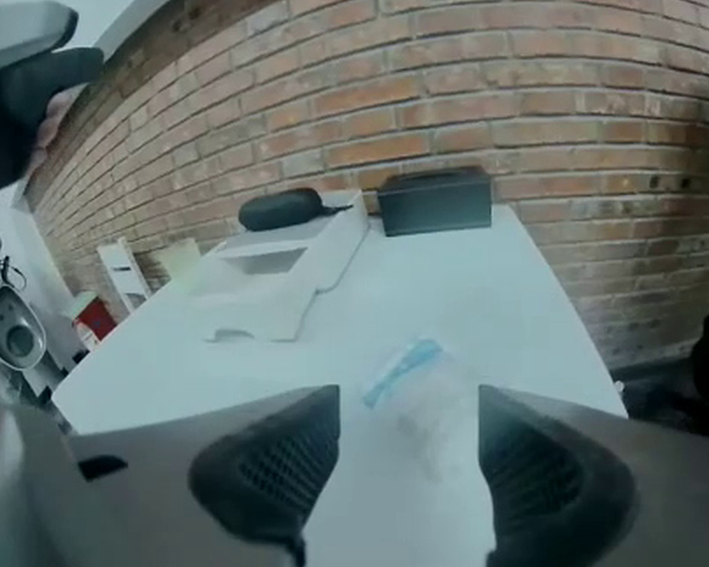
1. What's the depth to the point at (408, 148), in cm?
around 49.3 cm
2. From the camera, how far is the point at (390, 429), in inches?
around 7.4 in
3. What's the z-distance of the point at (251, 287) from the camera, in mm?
around 417 mm
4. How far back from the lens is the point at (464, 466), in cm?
around 14.9 cm
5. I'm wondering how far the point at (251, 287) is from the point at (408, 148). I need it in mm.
around 395 mm
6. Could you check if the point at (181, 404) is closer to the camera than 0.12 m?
no
